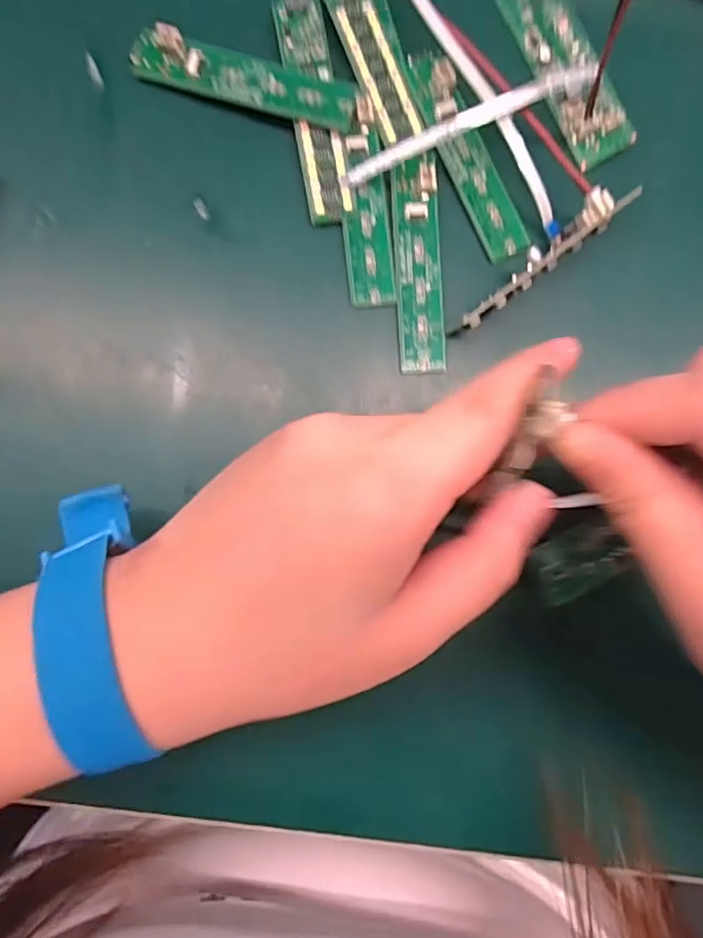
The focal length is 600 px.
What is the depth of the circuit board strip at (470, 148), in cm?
22.9
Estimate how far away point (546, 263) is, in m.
0.22
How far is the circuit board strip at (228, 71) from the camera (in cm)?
22.0
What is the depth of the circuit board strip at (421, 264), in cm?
22.5
